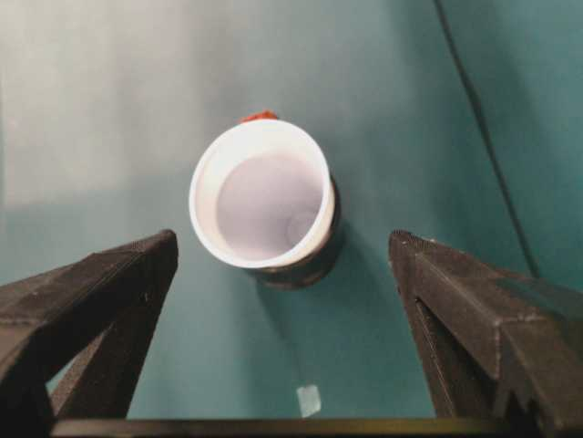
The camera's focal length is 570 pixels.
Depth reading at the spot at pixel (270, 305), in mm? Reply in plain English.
It's about 363 mm away.
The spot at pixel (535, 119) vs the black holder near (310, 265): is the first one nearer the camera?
no
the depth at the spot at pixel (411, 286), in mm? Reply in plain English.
I'd say 109 mm.
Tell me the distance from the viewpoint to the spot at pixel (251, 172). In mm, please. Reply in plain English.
Estimated at 333 mm.
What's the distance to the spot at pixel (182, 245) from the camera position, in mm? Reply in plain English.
382 mm from the camera.
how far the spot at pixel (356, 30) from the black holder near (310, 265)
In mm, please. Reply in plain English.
About 194 mm.
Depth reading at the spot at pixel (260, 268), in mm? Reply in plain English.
About 309 mm from the camera.
